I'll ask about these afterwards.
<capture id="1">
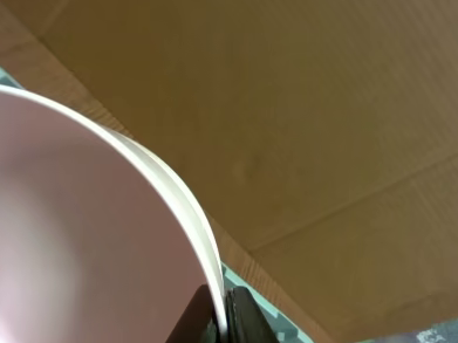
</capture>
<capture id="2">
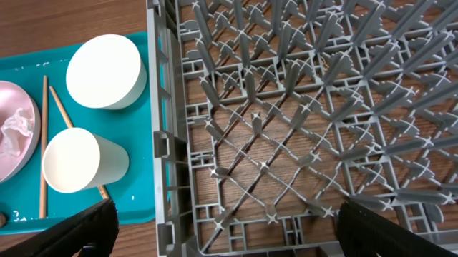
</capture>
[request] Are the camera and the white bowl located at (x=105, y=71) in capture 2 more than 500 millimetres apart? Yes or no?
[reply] no
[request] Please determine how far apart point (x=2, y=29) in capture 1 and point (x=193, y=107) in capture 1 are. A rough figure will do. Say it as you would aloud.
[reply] two hundred thirty-four millimetres
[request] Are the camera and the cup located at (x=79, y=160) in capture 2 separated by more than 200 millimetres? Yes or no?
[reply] yes
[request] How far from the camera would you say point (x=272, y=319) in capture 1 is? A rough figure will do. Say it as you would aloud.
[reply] three hundred twenty-nine millimetres
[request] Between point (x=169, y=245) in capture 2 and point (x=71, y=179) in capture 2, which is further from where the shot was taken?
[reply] point (x=71, y=179) in capture 2
